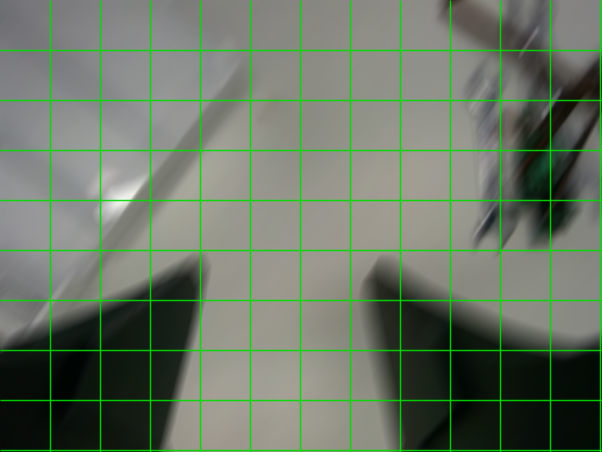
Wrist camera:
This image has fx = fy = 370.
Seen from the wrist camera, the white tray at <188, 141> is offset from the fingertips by 9.0cm to the left.
